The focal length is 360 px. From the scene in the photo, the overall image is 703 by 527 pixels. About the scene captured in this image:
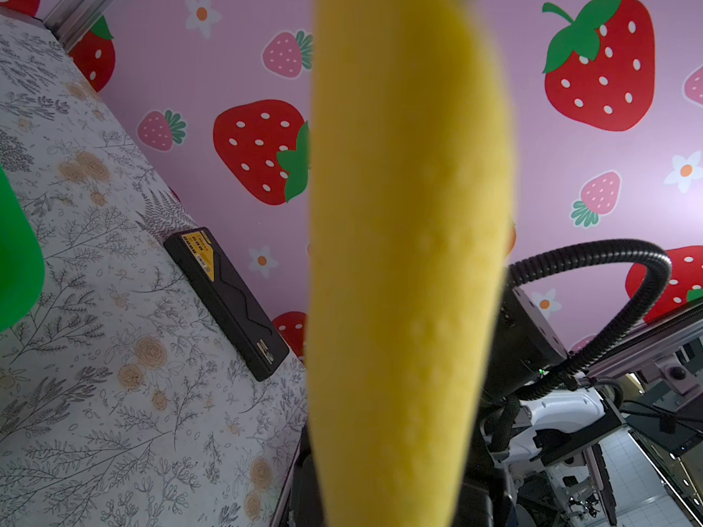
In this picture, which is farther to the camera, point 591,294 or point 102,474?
point 591,294

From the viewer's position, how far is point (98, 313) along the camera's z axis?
418 millimetres

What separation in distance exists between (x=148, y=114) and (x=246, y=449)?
22.29 inches

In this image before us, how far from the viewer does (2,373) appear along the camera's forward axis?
0.319 metres

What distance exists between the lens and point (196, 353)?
0.502 meters

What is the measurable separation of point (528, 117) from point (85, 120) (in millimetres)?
681

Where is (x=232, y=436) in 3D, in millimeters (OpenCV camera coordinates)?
(-151, 209, 480)

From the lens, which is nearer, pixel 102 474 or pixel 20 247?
pixel 20 247

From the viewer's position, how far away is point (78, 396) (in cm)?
35.7

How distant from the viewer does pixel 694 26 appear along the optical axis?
50.5cm

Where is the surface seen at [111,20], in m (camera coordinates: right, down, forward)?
(-0.404, -0.386, 0.650)

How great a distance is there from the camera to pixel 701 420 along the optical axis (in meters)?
0.471

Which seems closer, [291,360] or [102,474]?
[102,474]

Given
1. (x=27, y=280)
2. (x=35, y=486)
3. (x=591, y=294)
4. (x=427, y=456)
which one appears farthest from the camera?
(x=591, y=294)

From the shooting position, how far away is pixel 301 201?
26.84 inches

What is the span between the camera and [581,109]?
56.1 centimetres

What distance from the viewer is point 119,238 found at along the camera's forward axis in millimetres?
497

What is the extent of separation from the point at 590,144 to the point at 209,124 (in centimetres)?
65.5

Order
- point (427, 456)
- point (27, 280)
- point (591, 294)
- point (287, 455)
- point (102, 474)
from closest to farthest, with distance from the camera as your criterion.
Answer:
point (427, 456) < point (27, 280) < point (102, 474) < point (287, 455) < point (591, 294)

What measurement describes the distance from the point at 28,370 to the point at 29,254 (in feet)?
0.377

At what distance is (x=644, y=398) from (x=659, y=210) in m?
0.333

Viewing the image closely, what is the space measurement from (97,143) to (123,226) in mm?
141

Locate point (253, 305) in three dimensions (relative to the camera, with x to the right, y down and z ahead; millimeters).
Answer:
(-162, 66, 624)
